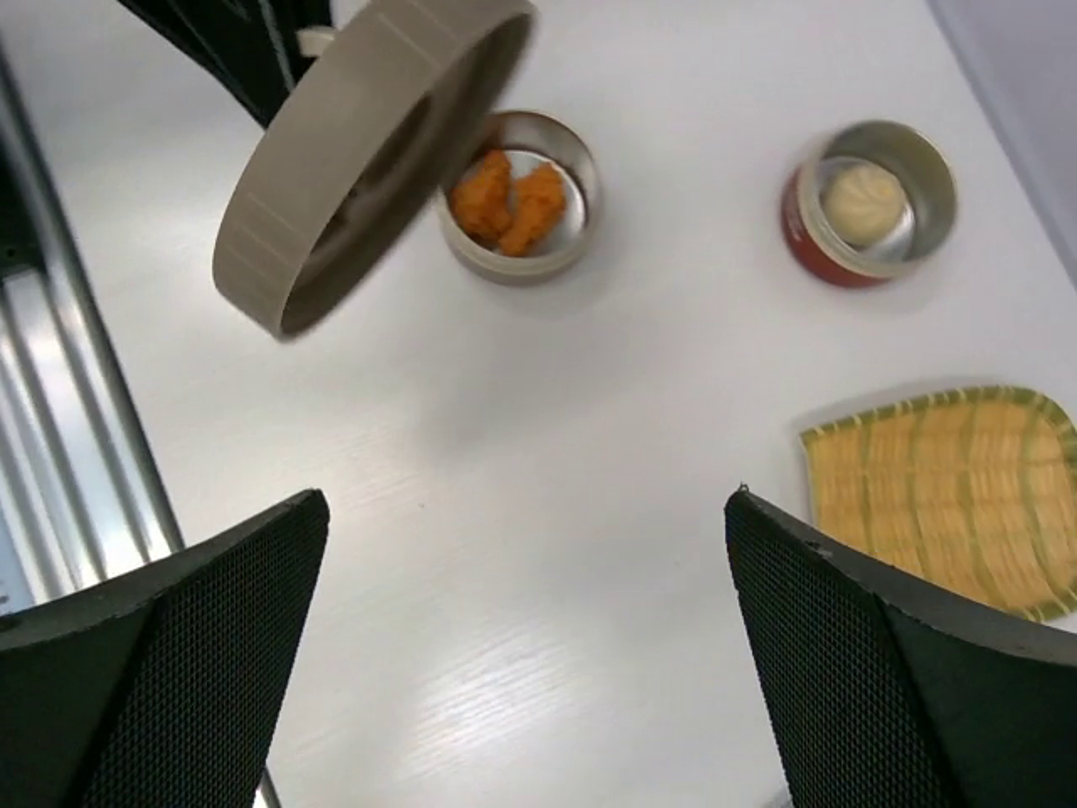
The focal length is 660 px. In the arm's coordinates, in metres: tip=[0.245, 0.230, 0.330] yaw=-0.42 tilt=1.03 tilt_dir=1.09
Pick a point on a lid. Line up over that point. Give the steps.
Lid: at (382, 116)
Where the gripper would land: (477, 507)
Error right in the picture ≈ -0.033 m
Error up in the picture ≈ 0.082 m
Picture right, in the arm's axes = (cos(yaw), sin(yaw)) = (cos(-0.42), sin(-0.42)) = (0.913, -0.408)
Picture up, in the arm's axes = (-sin(yaw), cos(yaw)) = (0.408, 0.913)
Move = error right × picture right + error up × picture up = -0.033 × (0.913, -0.408) + 0.082 × (0.408, 0.913) = (0.003, 0.088) m
Target = tip + move = (0.245, 0.230) + (0.003, 0.088) = (0.248, 0.318) m
Length of the move = √(0.003² + 0.088²) = 0.088 m
Lined up to begin with (within 0.02 m)? 0.088 ≥ 0.02, so no
